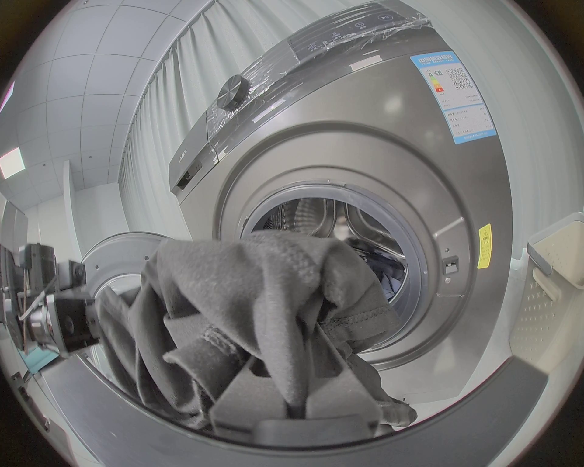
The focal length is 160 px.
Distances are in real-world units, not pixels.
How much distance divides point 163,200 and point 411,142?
1.973 metres

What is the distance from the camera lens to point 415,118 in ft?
0.376

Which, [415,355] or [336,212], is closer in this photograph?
[415,355]

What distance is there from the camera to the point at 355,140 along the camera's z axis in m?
0.156

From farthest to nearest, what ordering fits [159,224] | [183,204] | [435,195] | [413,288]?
[159,224]
[183,204]
[413,288]
[435,195]

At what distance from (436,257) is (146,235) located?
0.492 metres

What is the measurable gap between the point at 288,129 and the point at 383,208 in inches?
6.02

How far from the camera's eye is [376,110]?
0.131m

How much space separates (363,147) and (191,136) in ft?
1.115

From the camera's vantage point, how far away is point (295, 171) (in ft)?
0.670

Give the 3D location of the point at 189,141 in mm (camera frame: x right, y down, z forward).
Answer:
(-223, -201, 276)

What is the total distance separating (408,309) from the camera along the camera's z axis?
7.25 inches

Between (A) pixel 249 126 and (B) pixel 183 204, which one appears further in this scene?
(B) pixel 183 204

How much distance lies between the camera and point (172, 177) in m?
0.332

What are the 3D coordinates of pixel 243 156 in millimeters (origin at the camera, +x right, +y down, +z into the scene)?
(-76, -119, 224)

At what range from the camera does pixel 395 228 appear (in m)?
0.165

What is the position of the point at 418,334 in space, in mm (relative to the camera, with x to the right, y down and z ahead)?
(202, 163, 182)

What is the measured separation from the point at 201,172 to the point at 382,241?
50.7 centimetres

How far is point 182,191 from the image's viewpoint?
33.4 centimetres

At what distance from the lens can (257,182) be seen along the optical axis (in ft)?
0.774

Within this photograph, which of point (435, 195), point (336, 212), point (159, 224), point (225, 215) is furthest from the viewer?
point (159, 224)

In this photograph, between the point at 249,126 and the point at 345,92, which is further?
the point at 249,126
